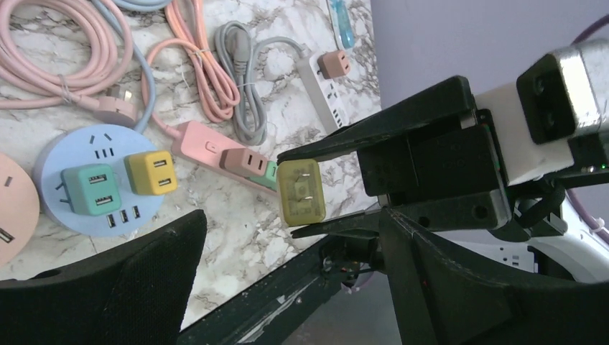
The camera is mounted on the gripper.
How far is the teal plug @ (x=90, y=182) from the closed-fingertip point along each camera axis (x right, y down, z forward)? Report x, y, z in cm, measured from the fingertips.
(-16.4, -1.3, 9.4)
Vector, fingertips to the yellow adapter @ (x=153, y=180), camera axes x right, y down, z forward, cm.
(-13.3, -1.5, 13.3)
